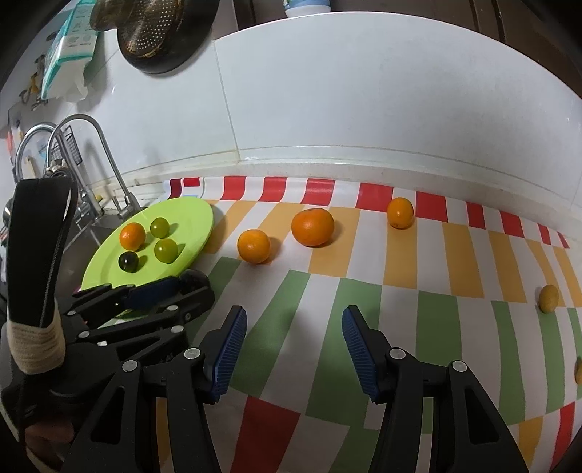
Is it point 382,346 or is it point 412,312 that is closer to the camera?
point 382,346

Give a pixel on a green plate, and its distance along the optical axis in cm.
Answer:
(192,215), 28.2 cm

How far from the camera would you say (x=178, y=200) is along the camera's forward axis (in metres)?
0.312

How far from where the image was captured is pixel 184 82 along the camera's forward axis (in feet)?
0.806

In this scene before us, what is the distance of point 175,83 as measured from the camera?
0.817ft

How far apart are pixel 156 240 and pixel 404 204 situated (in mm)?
314

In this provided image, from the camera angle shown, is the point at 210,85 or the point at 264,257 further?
the point at 210,85

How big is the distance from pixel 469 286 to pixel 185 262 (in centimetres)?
27.3

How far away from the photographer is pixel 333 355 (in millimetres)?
142

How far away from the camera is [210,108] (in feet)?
0.902

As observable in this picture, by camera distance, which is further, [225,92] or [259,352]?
[225,92]

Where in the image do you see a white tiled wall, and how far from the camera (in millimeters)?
(363, 91), 205 millimeters

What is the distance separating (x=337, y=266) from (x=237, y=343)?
12.6 cm

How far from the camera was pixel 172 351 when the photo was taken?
8.8 centimetres

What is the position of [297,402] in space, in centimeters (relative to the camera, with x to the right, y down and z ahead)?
(0.2, 9.7, 12.0)

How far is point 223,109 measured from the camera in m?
0.272

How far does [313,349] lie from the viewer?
147mm

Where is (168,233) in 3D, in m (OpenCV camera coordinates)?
(-0.174, -0.024, 0.275)

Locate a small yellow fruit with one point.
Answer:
[549, 298]

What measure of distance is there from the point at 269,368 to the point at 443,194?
0.279 meters
